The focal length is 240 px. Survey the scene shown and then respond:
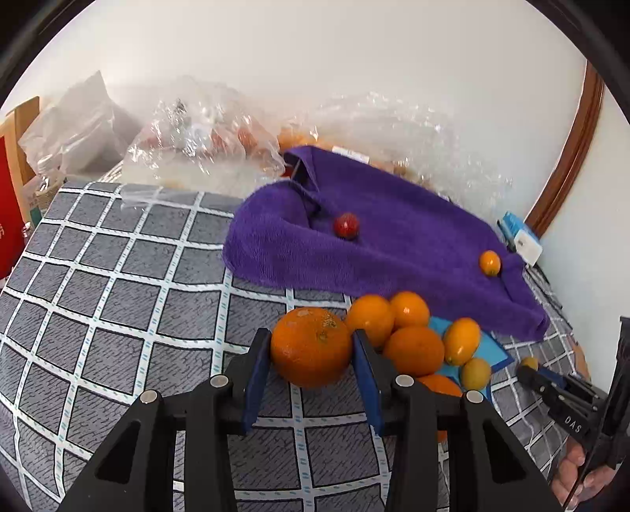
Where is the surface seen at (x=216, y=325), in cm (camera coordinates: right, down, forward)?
(-5.4, 3.0, 12.8)

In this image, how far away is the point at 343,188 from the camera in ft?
0.957

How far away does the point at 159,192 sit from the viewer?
0.178 metres

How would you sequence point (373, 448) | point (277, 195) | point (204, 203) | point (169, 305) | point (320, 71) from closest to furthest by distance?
point (373, 448) → point (169, 305) → point (277, 195) → point (204, 203) → point (320, 71)

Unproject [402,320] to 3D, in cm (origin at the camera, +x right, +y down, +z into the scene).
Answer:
(5.9, 3.0, 14.7)

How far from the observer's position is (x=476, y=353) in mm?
171

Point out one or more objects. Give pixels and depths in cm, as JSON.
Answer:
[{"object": "small red tomato", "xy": [346, 226], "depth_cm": 20.3}, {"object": "grey checked cloth", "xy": [118, 295], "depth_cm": 11.7}]

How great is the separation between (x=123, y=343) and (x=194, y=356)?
45 mm

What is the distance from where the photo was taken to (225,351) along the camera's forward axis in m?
0.120

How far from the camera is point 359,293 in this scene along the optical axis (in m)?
0.171

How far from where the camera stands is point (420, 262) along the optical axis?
0.229m

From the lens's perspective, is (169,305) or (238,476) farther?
(169,305)

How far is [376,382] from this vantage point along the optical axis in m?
0.074

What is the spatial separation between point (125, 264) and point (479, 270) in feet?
1.211

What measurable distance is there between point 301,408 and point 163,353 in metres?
0.079

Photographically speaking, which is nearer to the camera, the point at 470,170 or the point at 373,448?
the point at 373,448

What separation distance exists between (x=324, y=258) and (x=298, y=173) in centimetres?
11.6

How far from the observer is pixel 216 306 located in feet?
0.449
